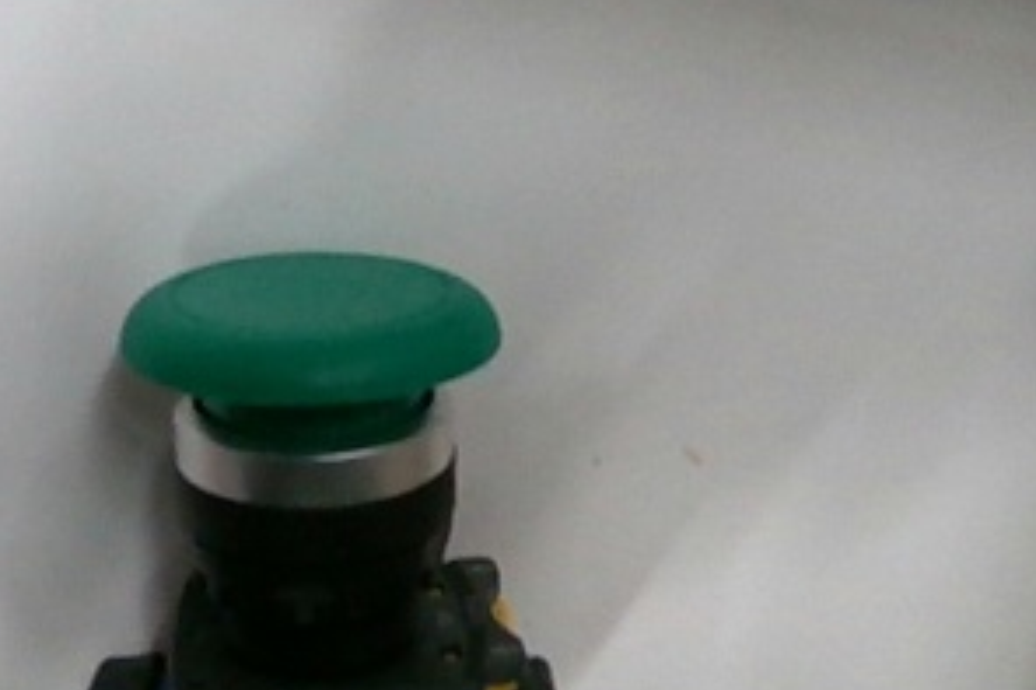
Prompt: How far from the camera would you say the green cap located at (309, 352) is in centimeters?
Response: Approximately 13.0 cm

